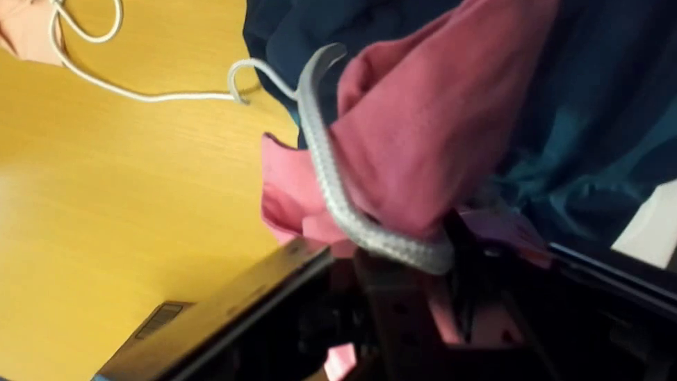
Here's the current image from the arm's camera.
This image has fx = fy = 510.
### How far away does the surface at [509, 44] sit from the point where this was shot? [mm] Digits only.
131

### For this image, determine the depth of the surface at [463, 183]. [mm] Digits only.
141

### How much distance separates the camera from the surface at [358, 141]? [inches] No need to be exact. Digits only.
5

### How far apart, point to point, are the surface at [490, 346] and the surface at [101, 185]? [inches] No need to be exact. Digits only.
28

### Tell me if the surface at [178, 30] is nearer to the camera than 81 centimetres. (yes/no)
Yes.

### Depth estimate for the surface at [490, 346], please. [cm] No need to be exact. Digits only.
10

